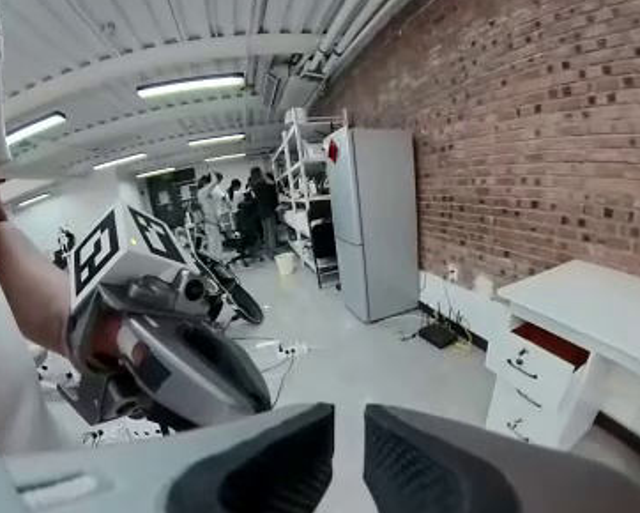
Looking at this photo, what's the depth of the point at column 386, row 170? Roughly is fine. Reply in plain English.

Around 2.0 metres.

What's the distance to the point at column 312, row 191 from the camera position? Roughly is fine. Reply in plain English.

The point at column 312, row 191 sits about 3.4 metres away.

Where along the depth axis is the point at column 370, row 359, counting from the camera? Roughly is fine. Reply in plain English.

Depth: 1.7 metres.

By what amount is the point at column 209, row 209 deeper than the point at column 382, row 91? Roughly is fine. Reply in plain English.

Estimated 1.9 metres.

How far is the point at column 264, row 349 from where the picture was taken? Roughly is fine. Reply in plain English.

It's 2.1 metres away.

